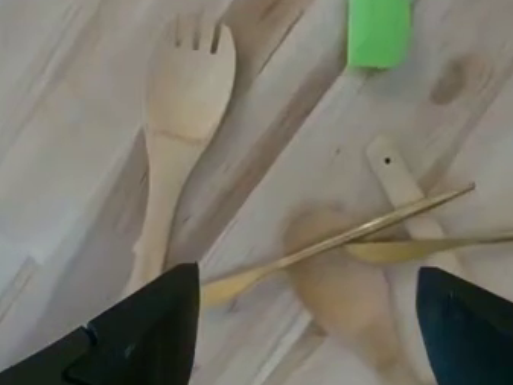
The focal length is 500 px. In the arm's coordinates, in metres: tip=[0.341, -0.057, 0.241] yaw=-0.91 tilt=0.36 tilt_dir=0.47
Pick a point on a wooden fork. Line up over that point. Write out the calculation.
Wooden fork: pixel (174, 127)
Where the gripper would land: (251, 235)
Offset right in the image ≈ -0.053 m
Offset up in the image ≈ 0.074 m
Image right, in the arm's axes = (cos(yaw), sin(yaw)) = (cos(-0.91), sin(-0.91)) = (0.614, -0.790)
Image up, in the arm's axes = (-sin(yaw), cos(yaw)) = (0.790, 0.614)
Move = offset right × image right + offset up × image up = -0.053 × (0.614, -0.790) + 0.074 × (0.790, 0.614) = (0.026, 0.087) m
Target = tip + move = (0.341, -0.057) + (0.026, 0.087) = (0.367, 0.030) m
Distance to move = √(0.026² + 0.087²) = 0.091 m
Lined up before the move (within 0.02 m)? 0.091 ≥ 0.02, so no
